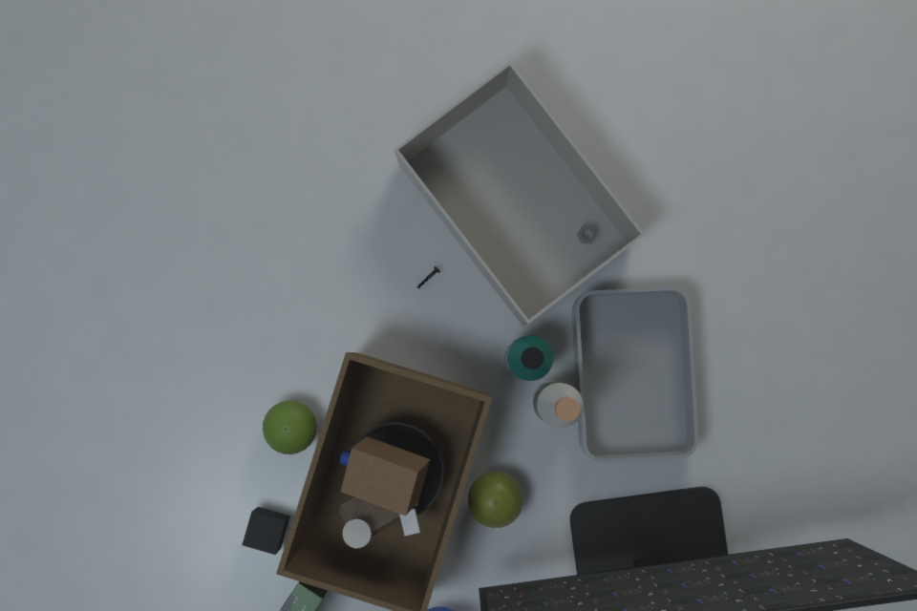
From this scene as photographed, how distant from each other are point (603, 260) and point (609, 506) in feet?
1.172

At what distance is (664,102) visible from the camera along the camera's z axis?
1.600m

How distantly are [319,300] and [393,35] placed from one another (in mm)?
407

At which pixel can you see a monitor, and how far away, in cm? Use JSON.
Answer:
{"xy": [703, 581], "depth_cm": 132.9}

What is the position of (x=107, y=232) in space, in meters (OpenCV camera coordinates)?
(-0.515, -0.107, 1.590)

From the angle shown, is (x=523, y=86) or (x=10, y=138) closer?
(x=523, y=86)

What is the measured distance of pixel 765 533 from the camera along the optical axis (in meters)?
1.571

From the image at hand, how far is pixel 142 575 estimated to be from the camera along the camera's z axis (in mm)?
1566

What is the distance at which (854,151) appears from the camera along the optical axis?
1597 millimetres

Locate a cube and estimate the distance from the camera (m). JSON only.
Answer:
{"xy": [266, 530], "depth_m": 1.521}

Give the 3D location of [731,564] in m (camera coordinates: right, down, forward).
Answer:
(0.353, 0.336, 1.402)

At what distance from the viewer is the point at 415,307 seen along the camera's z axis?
158.5 centimetres

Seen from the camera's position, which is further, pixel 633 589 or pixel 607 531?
pixel 607 531

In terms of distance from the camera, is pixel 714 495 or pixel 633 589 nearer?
pixel 633 589

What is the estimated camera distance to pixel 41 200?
1.592 meters

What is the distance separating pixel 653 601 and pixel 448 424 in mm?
431

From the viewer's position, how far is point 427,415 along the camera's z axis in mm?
1575

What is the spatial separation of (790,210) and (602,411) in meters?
0.406

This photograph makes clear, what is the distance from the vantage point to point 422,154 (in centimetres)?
159.3
